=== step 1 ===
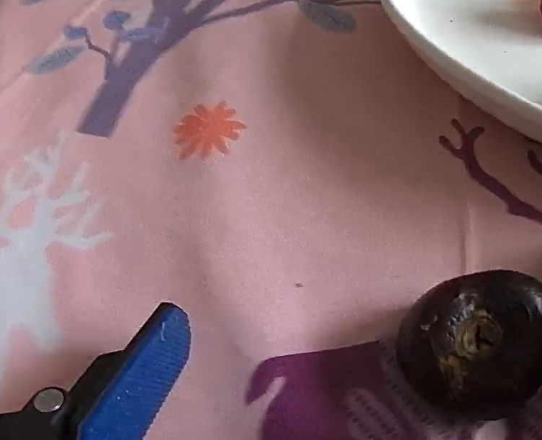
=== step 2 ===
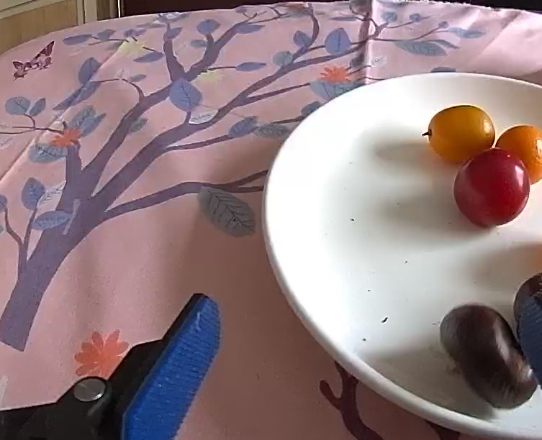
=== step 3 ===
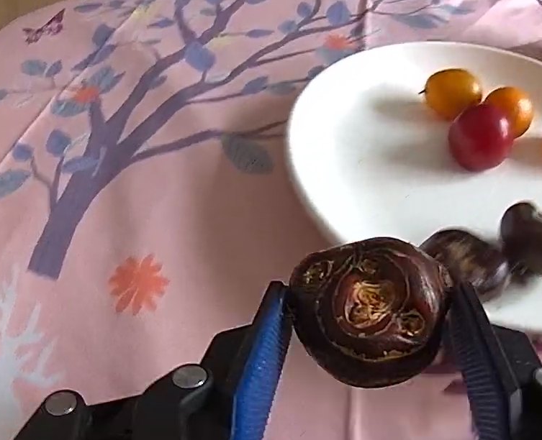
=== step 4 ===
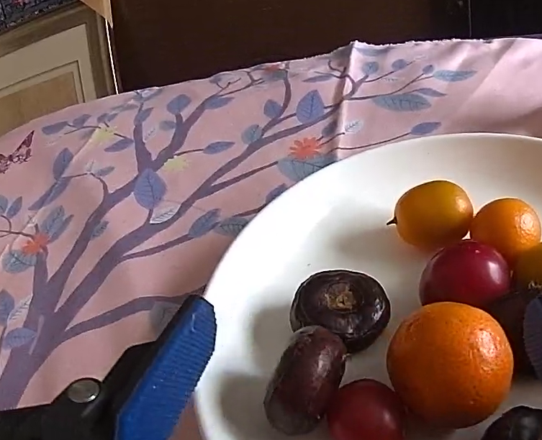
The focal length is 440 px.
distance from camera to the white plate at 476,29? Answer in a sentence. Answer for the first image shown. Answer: The camera depth at the white plate at 476,29 is 8.0 inches.
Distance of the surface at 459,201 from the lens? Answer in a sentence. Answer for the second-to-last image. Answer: Relative to the camera, the surface at 459,201 sits at a depth of 9.2 inches.
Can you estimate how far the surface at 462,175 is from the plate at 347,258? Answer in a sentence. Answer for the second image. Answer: The estimated distance from the surface at 462,175 to the plate at 347,258 is 2.8 inches.
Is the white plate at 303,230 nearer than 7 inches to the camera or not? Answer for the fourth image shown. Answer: no
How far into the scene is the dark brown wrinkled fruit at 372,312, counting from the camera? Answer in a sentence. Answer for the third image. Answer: From where the picture was taken, the dark brown wrinkled fruit at 372,312 is about 4.2 inches away.
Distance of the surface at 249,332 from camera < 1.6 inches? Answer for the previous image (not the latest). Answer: no
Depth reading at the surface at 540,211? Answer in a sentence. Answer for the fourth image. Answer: Along the camera's viewing axis, the surface at 540,211 is 8.7 inches out.
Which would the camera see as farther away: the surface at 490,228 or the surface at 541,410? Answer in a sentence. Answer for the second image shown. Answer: Of the surface at 490,228 and the surface at 541,410, the one with the larger depth is the surface at 490,228.
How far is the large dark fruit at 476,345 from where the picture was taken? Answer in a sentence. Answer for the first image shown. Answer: The large dark fruit at 476,345 sits 3.5 inches from the camera.
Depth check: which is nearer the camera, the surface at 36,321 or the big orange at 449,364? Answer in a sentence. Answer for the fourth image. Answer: Looking at the surface at 36,321 and the big orange at 449,364, what sits nearer the lens is the big orange at 449,364.
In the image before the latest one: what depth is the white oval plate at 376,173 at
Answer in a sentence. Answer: Seen from the camera, the white oval plate at 376,173 lies at a depth of 9.9 inches.
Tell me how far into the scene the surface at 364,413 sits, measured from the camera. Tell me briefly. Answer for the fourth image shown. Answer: The surface at 364,413 sits 5.4 inches from the camera.
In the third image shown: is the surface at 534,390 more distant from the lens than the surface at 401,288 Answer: no
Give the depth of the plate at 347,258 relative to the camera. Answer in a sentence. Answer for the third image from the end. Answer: From the lens, the plate at 347,258 is about 8.2 inches away.
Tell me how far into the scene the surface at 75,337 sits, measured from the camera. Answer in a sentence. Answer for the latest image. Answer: The camera sees the surface at 75,337 at a depth of 9.2 inches.
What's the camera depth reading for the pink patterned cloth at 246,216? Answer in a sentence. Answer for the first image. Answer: The camera depth at the pink patterned cloth at 246,216 is 6.3 inches.
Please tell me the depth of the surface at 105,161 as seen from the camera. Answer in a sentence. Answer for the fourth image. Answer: Relative to the camera, the surface at 105,161 sits at a depth of 15.1 inches.
